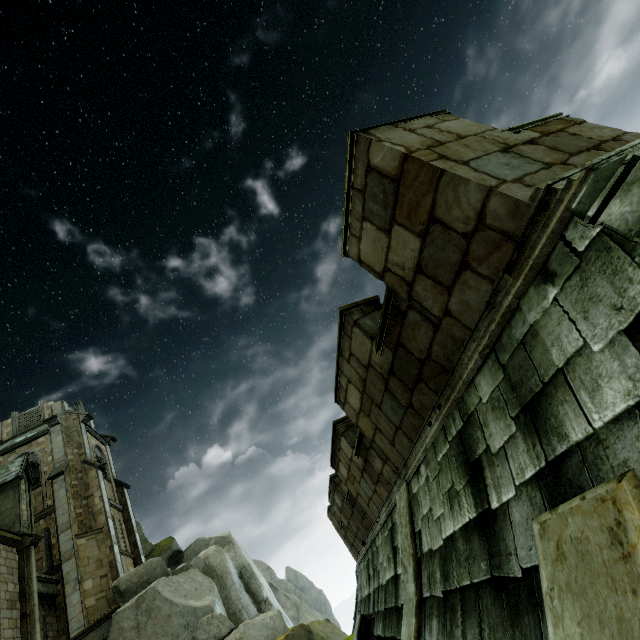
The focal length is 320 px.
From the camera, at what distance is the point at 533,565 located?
1.83 m

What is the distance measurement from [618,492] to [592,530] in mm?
235

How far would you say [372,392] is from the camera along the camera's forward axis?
16.4 ft

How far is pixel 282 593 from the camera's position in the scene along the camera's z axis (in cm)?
6003

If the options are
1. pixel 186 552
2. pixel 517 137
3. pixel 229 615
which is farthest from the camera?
pixel 186 552

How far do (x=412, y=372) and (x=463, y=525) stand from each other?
158cm

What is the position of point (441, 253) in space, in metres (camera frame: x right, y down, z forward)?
(1.03, -0.57, 2.72)

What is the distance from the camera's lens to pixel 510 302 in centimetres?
216

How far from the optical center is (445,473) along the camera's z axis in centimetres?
333

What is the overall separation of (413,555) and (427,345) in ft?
9.52

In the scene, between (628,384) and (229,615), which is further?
(229,615)

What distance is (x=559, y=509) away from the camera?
1.63 meters

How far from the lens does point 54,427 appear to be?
23.7m

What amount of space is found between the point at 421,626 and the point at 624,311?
425 cm

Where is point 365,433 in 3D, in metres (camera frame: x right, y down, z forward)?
(0.85, 2.11, 5.96)

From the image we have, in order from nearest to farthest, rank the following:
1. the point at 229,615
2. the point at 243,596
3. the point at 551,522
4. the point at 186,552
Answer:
the point at 551,522, the point at 229,615, the point at 243,596, the point at 186,552

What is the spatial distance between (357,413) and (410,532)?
1995 mm

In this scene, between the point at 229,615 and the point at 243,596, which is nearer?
the point at 229,615

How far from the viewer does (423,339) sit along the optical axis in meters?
3.43

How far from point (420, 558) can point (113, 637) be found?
1983cm

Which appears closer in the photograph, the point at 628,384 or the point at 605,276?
the point at 628,384

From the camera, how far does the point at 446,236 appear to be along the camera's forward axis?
2611mm

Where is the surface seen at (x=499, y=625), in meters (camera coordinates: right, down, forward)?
(1.17, 1.98, 2.08)
